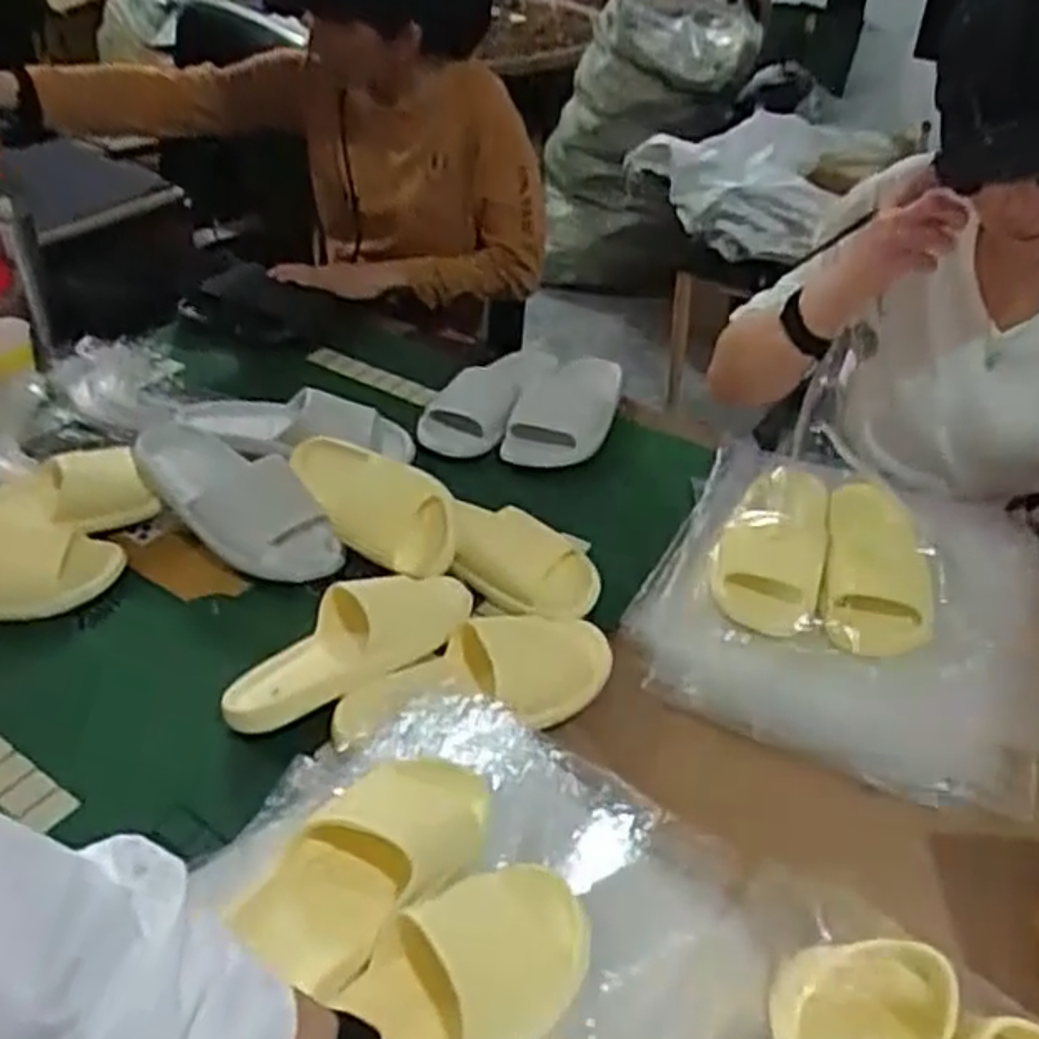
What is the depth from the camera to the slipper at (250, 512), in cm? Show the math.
Edges: (162, 422), (320, 579)
Physical span parallel to the image plane ≈ 23.4 cm
Span in pixels = √((320 − 162)² + (579 − 422)²) = 223 px
Focal length ≈ 1000 px
Depth = focal length × physical span ÷ span in pixels = 1000 × 23.4 ÷ 223 = 104.9 cm
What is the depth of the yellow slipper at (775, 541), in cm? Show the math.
Edges: (787, 465), (755, 634)
Physical span parallel to the image plane ≈ 17.5 cm
Span in pixels = √((787 − 755)² + (634 − 465)²) = 172 px
Depth = focal length × physical span ÷ span in pixels = 1000 × 17.5 ÷ 172 = 101.7 cm
